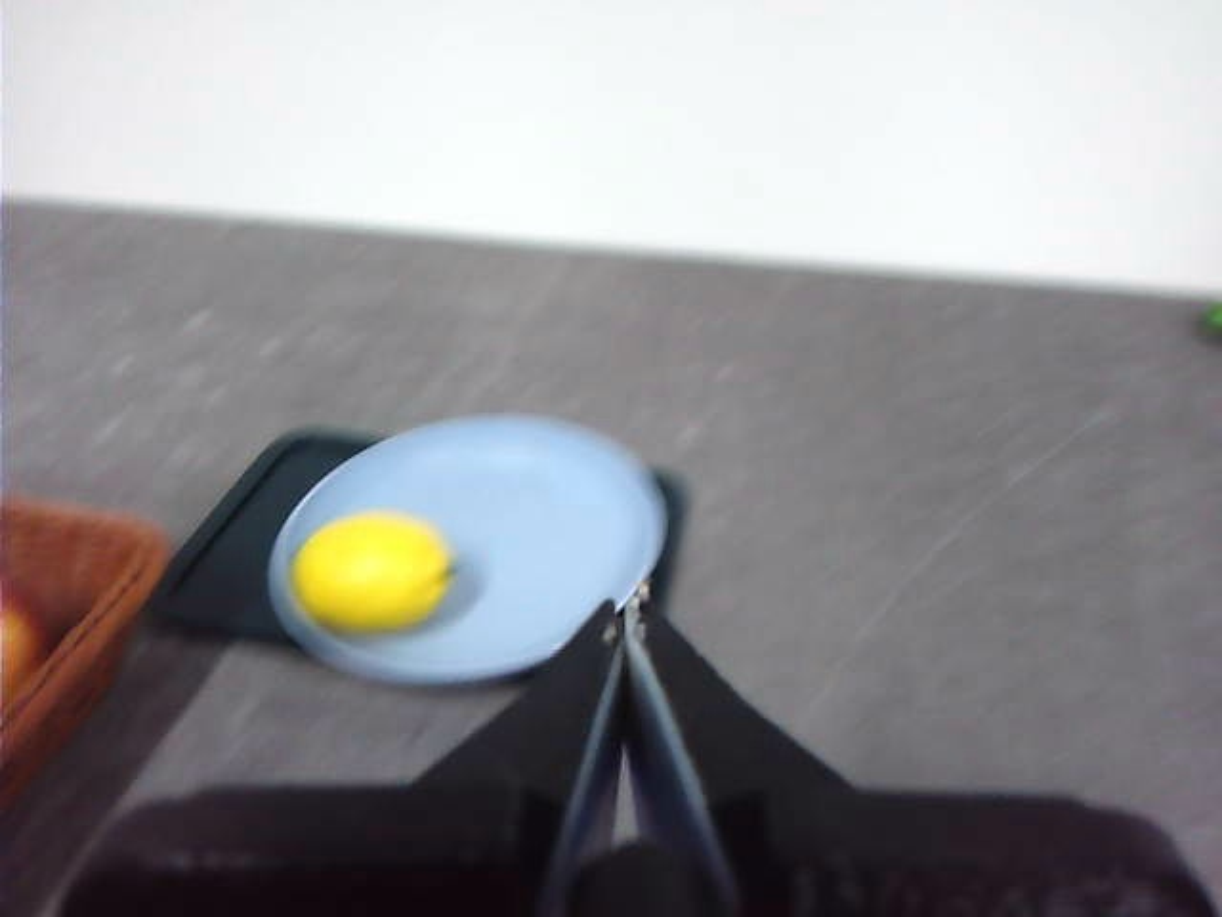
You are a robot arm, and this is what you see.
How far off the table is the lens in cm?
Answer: 34.5
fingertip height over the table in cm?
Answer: 24.2
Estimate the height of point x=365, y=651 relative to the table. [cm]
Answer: 1.6
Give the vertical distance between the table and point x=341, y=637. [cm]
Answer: 2.0
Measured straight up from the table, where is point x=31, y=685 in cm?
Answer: 6.5
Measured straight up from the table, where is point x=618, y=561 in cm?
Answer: 1.6
